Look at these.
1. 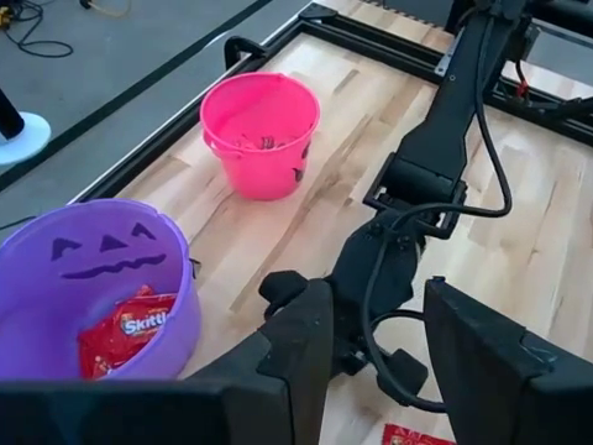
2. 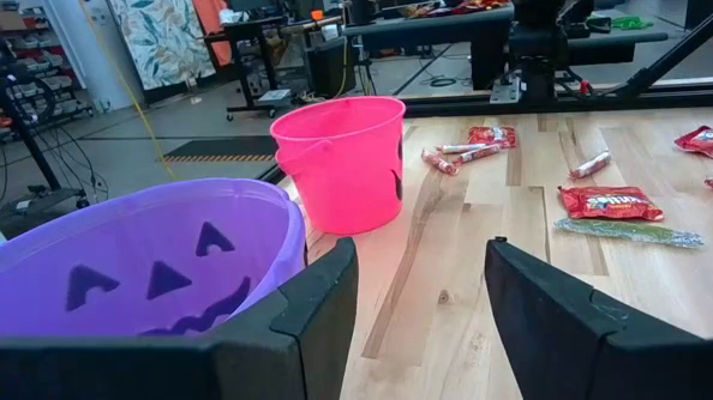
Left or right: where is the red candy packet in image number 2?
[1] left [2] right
2
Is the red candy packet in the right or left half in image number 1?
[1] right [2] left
2
